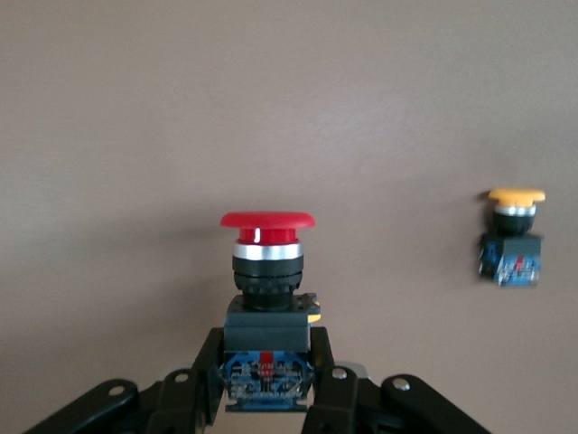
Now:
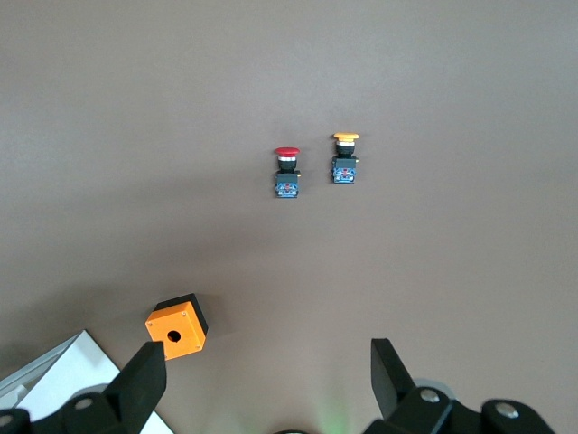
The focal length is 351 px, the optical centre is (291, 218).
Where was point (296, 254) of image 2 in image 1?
hidden
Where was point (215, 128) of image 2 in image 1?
[261, 192]
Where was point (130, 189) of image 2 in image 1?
[97, 313]
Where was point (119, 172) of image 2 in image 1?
[76, 282]
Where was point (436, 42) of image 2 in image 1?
out of view
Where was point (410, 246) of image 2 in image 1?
out of view
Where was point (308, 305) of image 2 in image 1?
out of view
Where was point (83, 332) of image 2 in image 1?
out of view
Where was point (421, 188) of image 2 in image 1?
out of view
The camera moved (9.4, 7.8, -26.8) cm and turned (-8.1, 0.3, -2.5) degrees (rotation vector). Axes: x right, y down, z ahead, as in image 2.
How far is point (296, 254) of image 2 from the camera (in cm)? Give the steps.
In image 1: hidden, so can't triangulate
Depth ~ 60.9 cm
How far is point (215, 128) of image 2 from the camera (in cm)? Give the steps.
In image 1: (261, 192)
Lens distortion: small
With the camera's turn undone = (261, 192) rotated by (8.1, -0.3, 2.5) degrees = (261, 140)
Parallax in x = 261 - 215 = 46 px
Pixels from centre = 261 - 291 = -30 px
Depth = (focal length * move right - pixels from centre * move ahead) / parallax = (351 * 9.4 - (-30) * (-26.8)) / 46 = (3299.4 - 804) / 46 = 2495.4 / 46 = 54.2 cm
